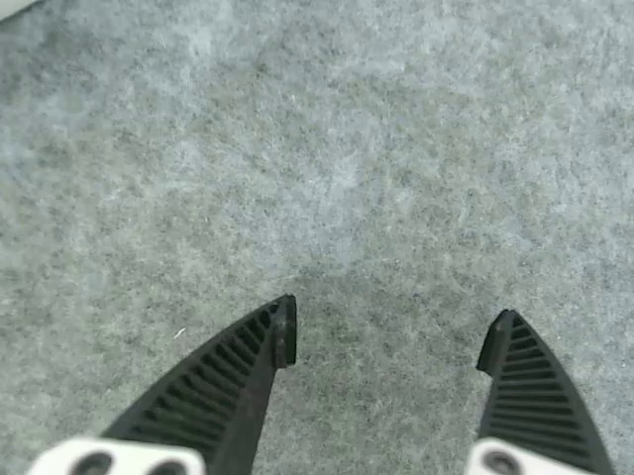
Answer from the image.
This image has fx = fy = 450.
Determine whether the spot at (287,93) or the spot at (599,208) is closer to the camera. spot at (287,93)
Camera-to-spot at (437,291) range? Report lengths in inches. 6.3
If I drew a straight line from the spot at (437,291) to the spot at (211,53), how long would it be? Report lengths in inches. 4.4
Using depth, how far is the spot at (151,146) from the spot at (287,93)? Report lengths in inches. 1.9
